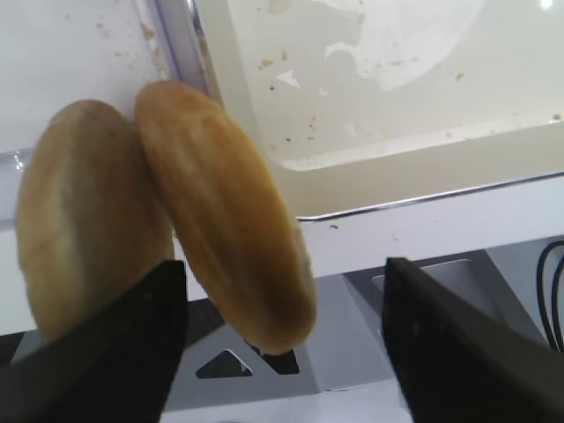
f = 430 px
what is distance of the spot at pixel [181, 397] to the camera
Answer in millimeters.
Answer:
284mm.
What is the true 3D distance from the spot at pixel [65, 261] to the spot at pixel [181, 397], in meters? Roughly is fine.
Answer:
0.22m.
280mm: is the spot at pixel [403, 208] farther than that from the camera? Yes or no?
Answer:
No.
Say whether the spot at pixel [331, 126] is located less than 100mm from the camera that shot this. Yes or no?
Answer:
No.
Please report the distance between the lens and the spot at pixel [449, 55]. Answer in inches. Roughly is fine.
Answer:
7in.
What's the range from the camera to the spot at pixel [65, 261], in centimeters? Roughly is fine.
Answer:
10cm.
